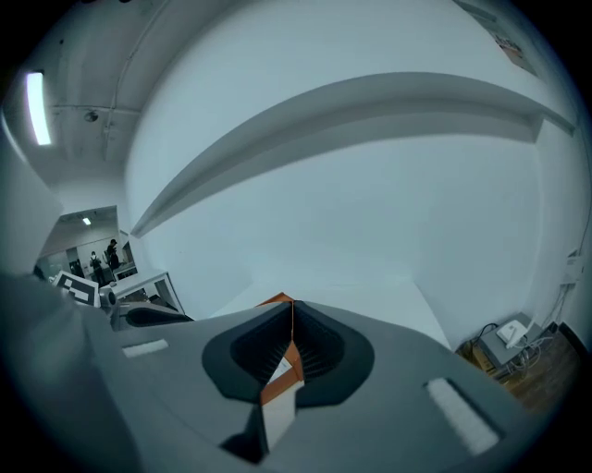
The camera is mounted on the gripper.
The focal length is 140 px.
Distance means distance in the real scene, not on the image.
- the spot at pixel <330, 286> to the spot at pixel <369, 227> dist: 0.30 m
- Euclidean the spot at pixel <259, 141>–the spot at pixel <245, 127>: 0.14 m
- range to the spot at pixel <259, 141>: 0.54 m
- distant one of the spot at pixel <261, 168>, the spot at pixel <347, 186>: the spot at pixel <261, 168>
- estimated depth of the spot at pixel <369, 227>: 0.48 m
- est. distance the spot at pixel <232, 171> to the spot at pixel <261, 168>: 0.18 m
